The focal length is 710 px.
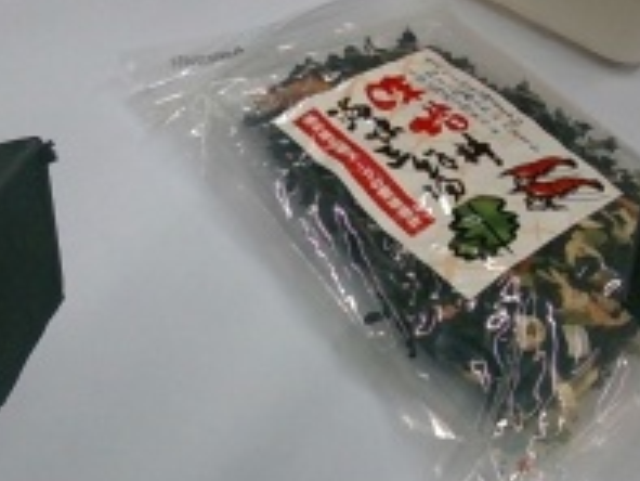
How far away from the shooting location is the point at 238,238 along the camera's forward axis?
29.3 centimetres

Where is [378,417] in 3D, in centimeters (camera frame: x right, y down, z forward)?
(2.0, 6.3, 25.4)

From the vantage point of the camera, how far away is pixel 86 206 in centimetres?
29.4

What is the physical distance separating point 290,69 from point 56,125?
11.3 centimetres

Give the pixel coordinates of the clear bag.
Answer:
[440,193]

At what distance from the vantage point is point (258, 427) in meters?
0.246

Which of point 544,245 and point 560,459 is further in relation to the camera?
point 544,245

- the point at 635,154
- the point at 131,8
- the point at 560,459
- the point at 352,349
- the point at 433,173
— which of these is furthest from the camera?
the point at 131,8

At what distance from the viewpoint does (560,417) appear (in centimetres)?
24.4

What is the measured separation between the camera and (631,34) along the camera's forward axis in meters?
0.373

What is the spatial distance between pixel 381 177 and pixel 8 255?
22.3 centimetres

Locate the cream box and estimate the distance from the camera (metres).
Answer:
(589,1), 0.373 metres

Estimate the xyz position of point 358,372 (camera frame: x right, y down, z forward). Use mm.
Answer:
(14, 49, 264)

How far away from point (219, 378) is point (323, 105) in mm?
134

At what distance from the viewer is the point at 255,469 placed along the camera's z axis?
9.35 inches

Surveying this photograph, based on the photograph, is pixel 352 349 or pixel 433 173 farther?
pixel 433 173

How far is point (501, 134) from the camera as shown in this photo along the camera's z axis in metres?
0.317

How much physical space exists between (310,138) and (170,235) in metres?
0.073

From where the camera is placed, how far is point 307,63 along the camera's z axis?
343 mm
